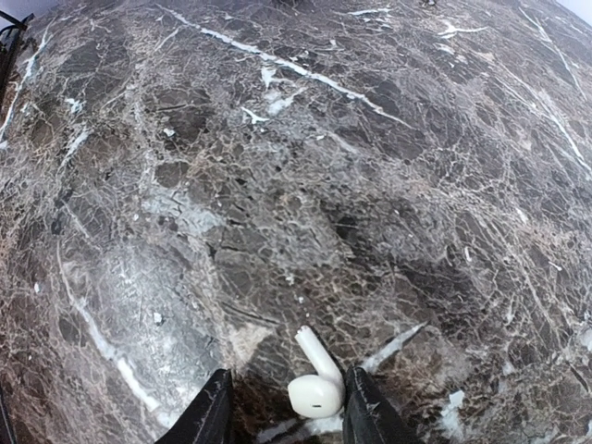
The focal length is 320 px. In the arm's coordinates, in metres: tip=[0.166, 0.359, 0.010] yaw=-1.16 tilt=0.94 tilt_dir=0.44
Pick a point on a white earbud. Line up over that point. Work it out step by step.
White earbud: pixel (317, 395)
Where the gripper would land: (288, 383)
Offset right in the picture ≈ 0.009 m
Offset up in the picture ≈ -0.004 m
Picture right, in the arm's axes = (cos(yaw), sin(yaw)) = (cos(-1.16), sin(-1.16)) = (0.399, -0.917)
Picture up, in the arm's axes = (-sin(yaw), cos(yaw)) = (0.917, 0.399)
Move = offset right × picture right + offset up × picture up = 0.009 × (0.399, -0.917) + (-0.004) × (0.917, 0.399) = (0.000, -0.010) m
New position = tip + move = (0.166, 0.359) + (0.000, -0.010) = (0.166, 0.349) m
Length of the move = √(0.000² + (-0.010)²) = 0.010 m
Lined up to begin with (within 0.02 m)? 0.010 < 0.02, so yes
